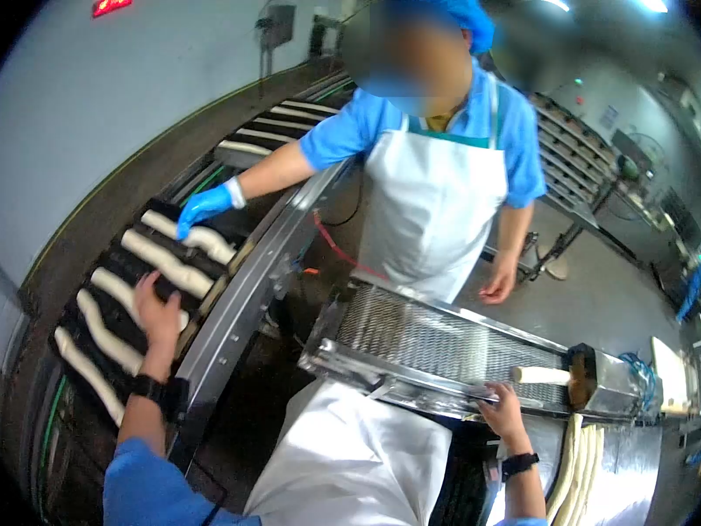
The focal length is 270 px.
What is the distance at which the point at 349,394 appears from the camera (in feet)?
2.24

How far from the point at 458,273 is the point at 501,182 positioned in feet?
1.25

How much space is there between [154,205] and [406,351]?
835 millimetres

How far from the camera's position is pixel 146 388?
1.024 ft

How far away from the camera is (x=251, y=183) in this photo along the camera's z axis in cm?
58.9

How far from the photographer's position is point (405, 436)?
0.60m

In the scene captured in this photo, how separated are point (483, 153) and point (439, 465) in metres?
0.75

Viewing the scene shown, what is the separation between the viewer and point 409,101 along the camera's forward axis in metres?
0.51

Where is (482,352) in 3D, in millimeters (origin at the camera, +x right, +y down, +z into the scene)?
(339, 231, 608)

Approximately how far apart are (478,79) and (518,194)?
303mm

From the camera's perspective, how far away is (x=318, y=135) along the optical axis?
1.879 feet

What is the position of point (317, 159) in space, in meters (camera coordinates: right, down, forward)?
(-0.078, -0.239, 0.589)

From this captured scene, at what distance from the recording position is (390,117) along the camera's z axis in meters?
0.53

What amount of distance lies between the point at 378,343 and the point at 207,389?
39.4 cm

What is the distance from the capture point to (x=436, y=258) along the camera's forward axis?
73.1 cm

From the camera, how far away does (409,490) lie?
0.41m

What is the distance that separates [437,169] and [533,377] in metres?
0.58

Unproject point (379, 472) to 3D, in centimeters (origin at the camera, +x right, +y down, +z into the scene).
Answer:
(5.6, 44.8, 44.6)
